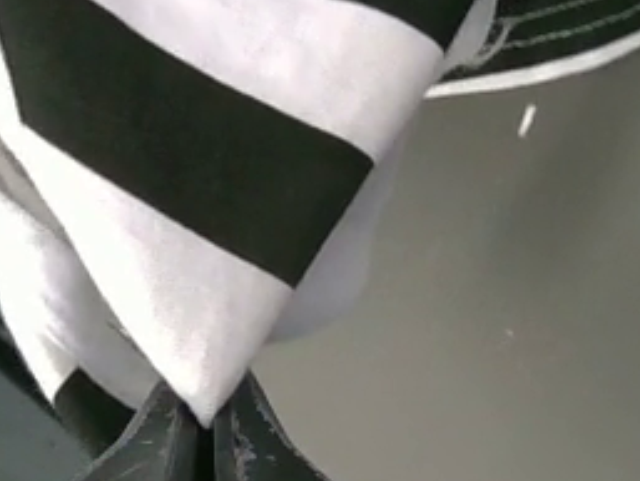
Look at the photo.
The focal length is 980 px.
[request] how far is the surface at (43, 477) from the surface at (158, 33) in real life
I need it in m. Format: JSON
[reply] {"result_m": 0.225}
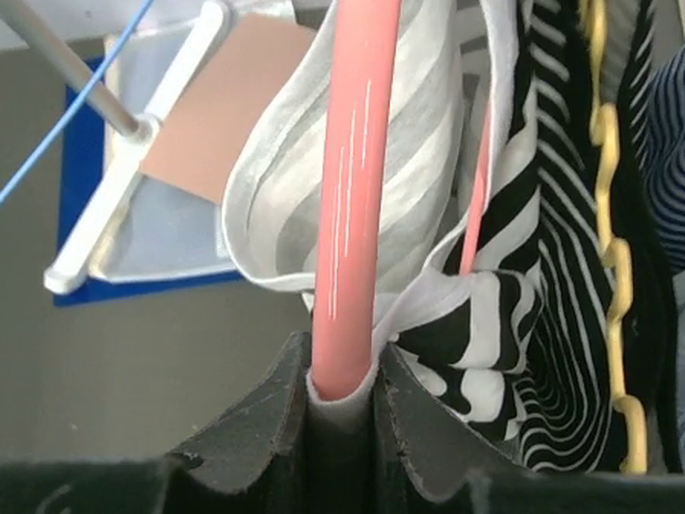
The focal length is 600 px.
[request] how far is the surface at (329, 228) from the surface at (312, 481) in real life
I need it in m. Format: JSON
[reply] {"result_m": 0.045}
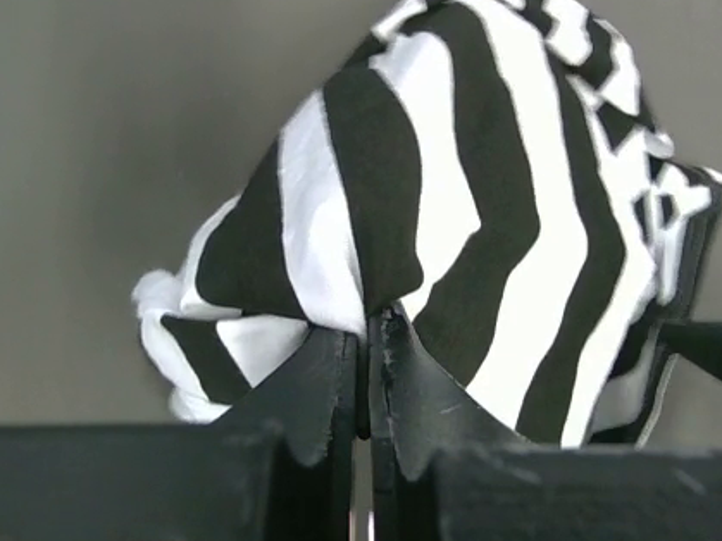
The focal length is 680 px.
[request] how far is the surface at (45, 421) from the surface at (362, 35) in real life
I need it in m. Format: JSON
[reply] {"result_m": 0.218}
